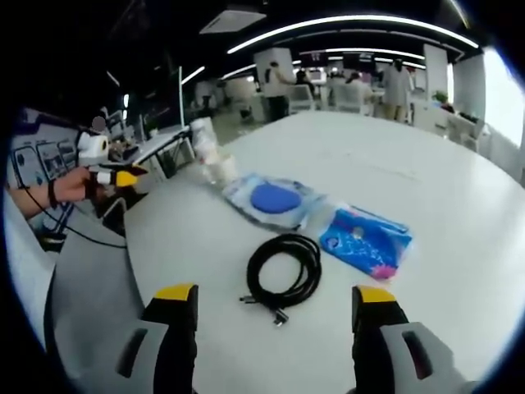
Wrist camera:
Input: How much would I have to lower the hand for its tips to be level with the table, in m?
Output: roughly 0.095 metres
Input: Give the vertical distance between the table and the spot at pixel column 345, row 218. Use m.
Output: roughly 0.026 metres
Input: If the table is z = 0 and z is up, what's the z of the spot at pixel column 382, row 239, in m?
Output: roughly 0.016 metres
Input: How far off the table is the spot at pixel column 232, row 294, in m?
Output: roughly 0.000 metres
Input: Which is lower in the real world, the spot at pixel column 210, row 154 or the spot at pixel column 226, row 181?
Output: the spot at pixel column 226, row 181
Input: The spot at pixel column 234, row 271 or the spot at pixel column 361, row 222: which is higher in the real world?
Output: the spot at pixel column 361, row 222
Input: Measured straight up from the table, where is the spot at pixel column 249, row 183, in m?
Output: roughly 0.017 metres
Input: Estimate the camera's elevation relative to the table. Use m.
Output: roughly 0.219 metres
